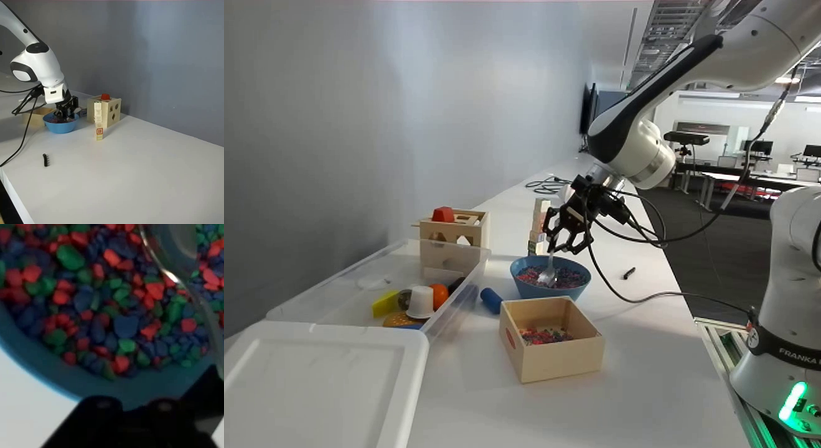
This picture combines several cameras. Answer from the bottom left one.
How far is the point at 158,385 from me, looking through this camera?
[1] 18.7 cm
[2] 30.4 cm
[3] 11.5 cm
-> 1
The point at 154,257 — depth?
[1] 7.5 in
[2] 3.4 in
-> 1
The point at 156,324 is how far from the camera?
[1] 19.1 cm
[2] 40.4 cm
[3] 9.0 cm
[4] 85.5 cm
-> 1
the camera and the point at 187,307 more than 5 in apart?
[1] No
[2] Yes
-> 2
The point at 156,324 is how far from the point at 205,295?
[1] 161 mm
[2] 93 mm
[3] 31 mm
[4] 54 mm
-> 3
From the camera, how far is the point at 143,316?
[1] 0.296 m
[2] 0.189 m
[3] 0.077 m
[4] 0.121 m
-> 2
